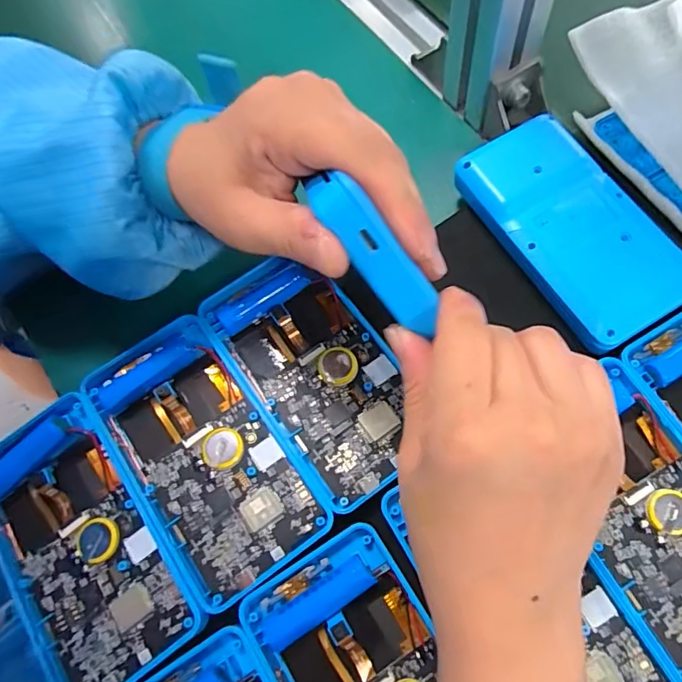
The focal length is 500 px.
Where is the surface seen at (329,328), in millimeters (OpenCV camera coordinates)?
(-6, -6, 273)

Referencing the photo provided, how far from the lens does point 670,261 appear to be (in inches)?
10.02

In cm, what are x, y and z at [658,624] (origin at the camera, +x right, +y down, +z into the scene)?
(13.8, 12.3, 19.9)

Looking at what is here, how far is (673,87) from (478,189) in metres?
0.137

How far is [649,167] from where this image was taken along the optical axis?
301mm

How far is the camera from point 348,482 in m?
0.240

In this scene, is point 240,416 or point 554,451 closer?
point 554,451

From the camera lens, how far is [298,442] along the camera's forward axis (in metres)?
0.251

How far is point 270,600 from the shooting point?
22.4 centimetres

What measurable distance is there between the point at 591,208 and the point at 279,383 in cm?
19.4

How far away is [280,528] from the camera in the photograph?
0.236m

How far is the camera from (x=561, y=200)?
27.5cm

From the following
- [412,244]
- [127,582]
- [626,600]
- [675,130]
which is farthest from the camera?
[675,130]

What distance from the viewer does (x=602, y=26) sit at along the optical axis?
0.987ft

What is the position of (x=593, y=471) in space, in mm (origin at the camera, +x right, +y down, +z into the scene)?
(77, 40, 146)

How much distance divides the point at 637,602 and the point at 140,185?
0.930 feet

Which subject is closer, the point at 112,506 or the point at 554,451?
the point at 554,451

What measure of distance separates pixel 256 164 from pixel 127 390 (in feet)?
0.455

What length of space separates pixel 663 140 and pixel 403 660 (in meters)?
0.310

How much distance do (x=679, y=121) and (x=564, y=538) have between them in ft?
0.877

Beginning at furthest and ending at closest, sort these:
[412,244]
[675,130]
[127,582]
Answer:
1. [675,130]
2. [127,582]
3. [412,244]

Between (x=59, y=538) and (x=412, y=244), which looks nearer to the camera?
(x=412, y=244)

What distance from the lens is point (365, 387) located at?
25.7cm
